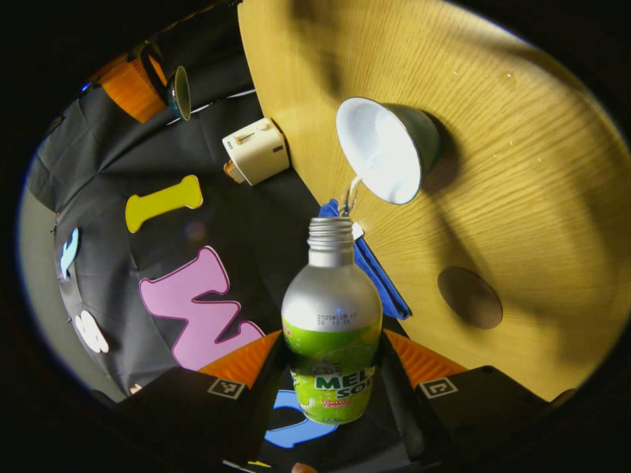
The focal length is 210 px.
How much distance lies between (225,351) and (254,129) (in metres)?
0.61

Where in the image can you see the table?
(536, 197)

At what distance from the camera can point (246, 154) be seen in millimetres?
446

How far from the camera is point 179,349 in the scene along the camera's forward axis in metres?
0.38

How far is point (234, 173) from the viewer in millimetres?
507

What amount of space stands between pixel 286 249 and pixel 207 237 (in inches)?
8.35

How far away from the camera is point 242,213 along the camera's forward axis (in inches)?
20.66

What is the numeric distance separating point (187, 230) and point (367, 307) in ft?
1.79

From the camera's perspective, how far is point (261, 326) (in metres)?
0.43

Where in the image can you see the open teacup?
(386, 150)

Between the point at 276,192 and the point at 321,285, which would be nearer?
the point at 321,285

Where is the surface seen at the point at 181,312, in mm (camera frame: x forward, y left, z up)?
(416, 341, -210)

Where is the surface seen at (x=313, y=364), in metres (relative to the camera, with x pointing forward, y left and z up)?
(0.098, 0.003, -0.081)

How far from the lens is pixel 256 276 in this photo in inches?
18.70

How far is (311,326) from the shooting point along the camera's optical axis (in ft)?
0.32

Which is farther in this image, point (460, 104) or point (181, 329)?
point (181, 329)

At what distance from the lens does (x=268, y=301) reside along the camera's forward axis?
17.97 inches

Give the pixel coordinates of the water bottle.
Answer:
[332,315]

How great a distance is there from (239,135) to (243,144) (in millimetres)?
34

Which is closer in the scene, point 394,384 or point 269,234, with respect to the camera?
point 394,384
